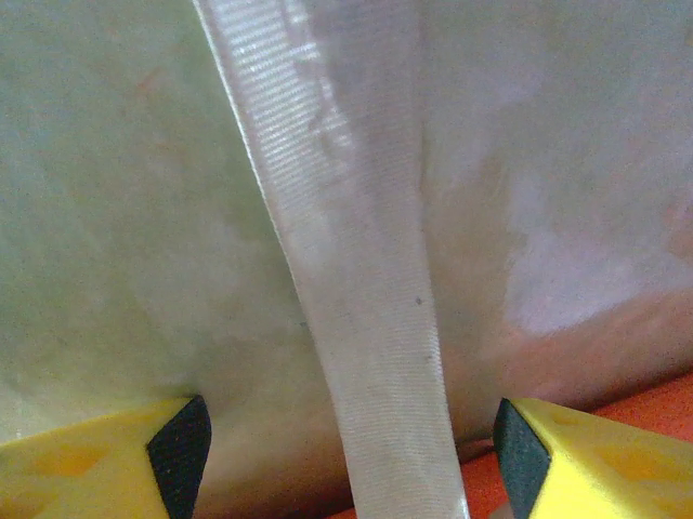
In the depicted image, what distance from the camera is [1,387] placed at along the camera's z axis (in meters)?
0.069

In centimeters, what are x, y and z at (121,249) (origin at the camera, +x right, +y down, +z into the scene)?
(-3.1, -0.1, 5.9)

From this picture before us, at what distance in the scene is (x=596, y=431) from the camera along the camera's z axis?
7.3cm

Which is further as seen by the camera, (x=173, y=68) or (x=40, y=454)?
(x=40, y=454)

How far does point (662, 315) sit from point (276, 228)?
0.154 metres

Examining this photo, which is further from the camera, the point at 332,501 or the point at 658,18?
the point at 332,501

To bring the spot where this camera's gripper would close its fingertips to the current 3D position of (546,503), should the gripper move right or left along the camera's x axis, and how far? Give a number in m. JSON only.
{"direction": "right", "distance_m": 0.034}

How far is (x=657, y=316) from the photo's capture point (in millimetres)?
152

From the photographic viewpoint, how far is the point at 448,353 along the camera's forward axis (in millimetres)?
114

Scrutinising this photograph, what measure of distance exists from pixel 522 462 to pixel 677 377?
197mm

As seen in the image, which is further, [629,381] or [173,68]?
[629,381]

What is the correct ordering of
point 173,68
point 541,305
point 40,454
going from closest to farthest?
point 173,68 → point 40,454 → point 541,305

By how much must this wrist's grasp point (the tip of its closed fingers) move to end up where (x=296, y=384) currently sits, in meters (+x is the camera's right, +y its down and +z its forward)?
(-0.013, -0.001, 0.003)

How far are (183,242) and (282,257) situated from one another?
0.052ft

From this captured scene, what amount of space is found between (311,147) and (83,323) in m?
0.045

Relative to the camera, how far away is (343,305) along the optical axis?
0.277ft

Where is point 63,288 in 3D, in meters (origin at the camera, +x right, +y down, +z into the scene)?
(-0.040, 0.004, 0.060)

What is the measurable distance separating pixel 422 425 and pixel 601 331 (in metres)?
0.078

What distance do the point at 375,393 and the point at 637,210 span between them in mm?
75

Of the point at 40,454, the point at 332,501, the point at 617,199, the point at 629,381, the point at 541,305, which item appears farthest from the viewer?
the point at 629,381

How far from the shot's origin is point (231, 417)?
9.9cm

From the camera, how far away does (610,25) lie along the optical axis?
62mm

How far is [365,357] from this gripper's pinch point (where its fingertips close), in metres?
0.008

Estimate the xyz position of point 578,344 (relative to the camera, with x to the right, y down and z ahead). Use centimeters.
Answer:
(7.9, 2.9, 14.3)

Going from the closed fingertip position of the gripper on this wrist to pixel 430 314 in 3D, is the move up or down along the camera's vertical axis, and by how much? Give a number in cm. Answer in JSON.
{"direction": "up", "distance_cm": 1.8}

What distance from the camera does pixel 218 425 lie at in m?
0.099

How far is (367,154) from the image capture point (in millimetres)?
63
